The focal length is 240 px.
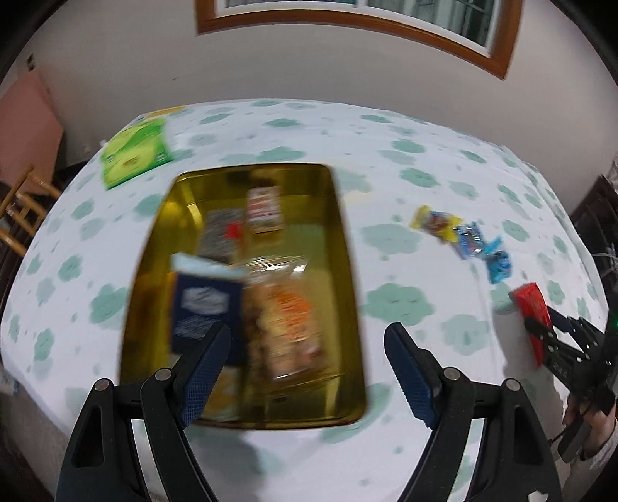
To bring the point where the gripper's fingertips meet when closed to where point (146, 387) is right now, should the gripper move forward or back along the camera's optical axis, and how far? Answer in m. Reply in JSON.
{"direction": "back", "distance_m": 0.071}

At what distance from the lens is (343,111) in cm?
43.6

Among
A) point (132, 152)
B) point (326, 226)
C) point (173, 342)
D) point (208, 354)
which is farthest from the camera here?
point (132, 152)

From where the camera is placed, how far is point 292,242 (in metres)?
0.241

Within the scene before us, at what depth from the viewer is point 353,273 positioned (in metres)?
0.168

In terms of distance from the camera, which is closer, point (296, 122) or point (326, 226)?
point (326, 226)

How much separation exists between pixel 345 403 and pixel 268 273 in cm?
11.8

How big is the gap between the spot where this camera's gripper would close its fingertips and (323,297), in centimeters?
8.2

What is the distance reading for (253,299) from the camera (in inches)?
6.27

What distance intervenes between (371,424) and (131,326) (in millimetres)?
203

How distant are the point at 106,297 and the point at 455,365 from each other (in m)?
0.370

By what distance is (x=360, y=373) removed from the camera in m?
0.135

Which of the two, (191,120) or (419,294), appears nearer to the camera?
(419,294)

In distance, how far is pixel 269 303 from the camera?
0.157m

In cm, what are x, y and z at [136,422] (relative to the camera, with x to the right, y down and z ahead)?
(-15.3, 14.2, 13.4)

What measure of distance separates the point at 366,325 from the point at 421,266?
0.093 meters

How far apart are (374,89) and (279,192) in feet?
3.382

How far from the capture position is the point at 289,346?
14.5 cm

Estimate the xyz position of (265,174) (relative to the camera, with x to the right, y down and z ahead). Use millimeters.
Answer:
(-45, -95, 243)

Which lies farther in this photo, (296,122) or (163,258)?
(296,122)

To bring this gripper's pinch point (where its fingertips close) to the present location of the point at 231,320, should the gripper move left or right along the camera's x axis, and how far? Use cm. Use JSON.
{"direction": "left", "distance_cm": 5.0}

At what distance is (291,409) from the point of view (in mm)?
158

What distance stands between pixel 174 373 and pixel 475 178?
49.3 cm

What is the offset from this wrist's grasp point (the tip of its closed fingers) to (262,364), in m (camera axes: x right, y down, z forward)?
(-0.029, 0.031, 0.012)

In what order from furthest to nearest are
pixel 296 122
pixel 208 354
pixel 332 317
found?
pixel 296 122
pixel 332 317
pixel 208 354

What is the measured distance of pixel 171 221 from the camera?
0.219m

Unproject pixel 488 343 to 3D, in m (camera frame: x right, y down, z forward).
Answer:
(0.190, 0.085, 0.186)
